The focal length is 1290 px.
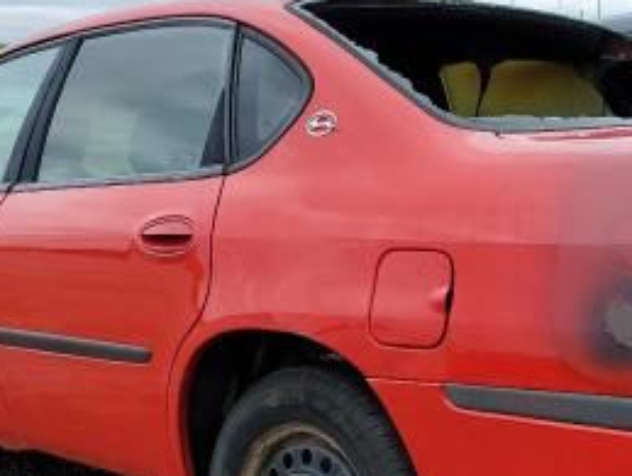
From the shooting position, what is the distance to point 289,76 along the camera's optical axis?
3.04 m

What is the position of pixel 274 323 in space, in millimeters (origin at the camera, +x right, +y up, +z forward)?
(-89, -184, 2797)

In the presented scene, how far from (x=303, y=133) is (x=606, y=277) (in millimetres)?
919

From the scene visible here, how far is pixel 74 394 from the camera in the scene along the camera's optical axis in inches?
137

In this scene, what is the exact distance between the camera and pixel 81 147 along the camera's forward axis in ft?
12.0

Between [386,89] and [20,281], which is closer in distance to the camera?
[386,89]

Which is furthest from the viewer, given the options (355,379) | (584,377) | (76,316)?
(76,316)

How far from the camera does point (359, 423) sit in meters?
2.64

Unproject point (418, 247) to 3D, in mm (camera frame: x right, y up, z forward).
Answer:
(201, -19, 2535)

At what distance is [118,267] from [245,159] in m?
0.46

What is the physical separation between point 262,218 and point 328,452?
538 mm

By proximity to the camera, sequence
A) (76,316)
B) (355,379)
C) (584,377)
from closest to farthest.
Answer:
1. (584,377)
2. (355,379)
3. (76,316)

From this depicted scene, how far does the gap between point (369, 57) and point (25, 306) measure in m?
1.26

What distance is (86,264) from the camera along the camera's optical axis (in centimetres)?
336

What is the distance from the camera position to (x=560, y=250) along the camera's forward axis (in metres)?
2.30

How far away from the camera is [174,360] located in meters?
3.10

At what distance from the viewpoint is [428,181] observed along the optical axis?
2578 millimetres

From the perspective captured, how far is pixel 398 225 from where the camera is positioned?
2585 millimetres

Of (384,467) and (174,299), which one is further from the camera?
(174,299)

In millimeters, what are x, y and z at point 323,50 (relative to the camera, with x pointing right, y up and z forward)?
(19, 424, 2994)

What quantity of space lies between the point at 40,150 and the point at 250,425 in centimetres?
125

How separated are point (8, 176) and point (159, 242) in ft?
2.97
